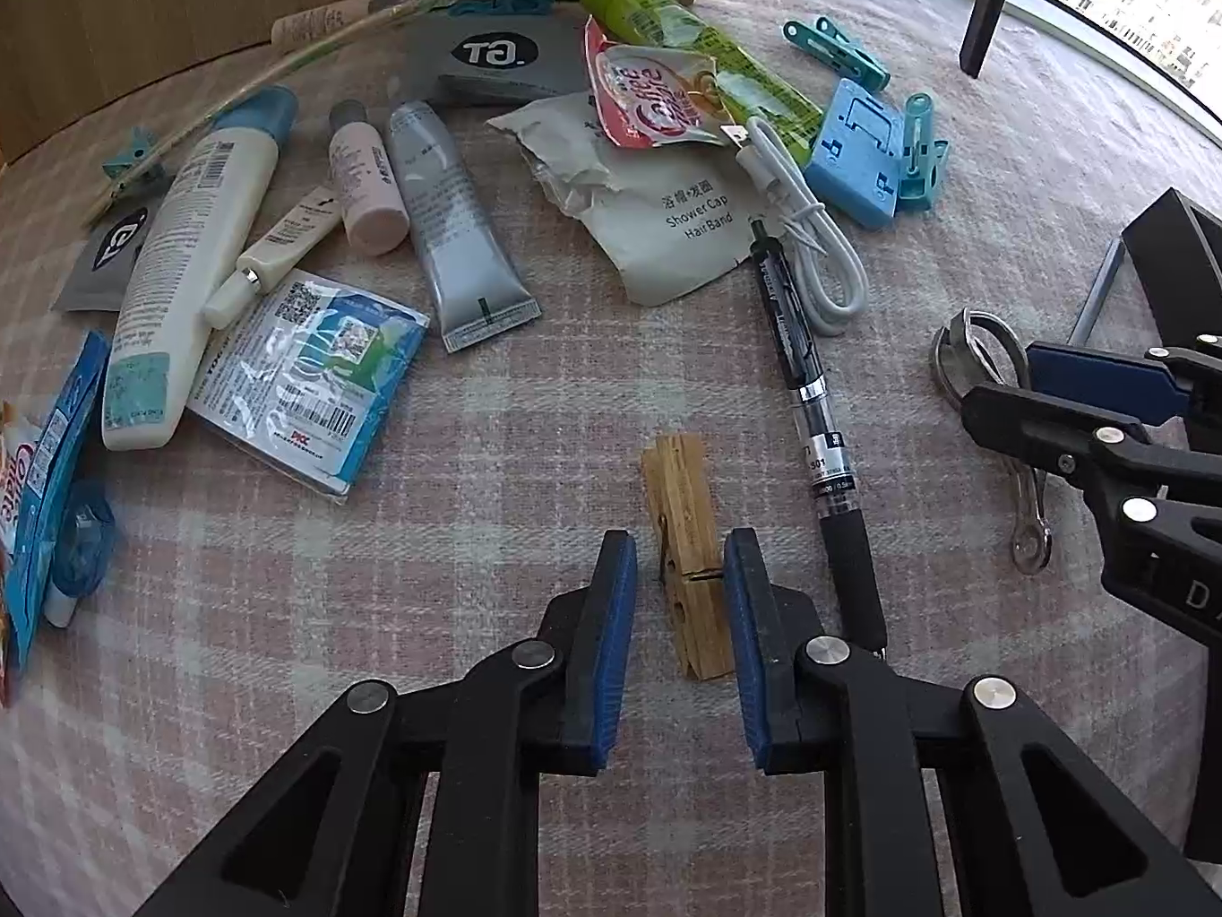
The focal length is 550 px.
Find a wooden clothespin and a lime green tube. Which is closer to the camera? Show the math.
Wooden clothespin: pixel (682, 513), depth ≈ 13.8 cm
Lime green tube: pixel (642, 15), depth ≈ 20.8 cm
Depths: 13.8 < 20.8
Closer to the camera: wooden clothespin
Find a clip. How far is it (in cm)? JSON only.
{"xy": [826, 39], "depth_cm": 24.5}
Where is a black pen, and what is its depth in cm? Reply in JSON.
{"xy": [826, 456], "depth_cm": 15.9}
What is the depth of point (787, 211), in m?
0.18
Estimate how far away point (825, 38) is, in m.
0.24
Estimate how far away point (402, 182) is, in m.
0.17
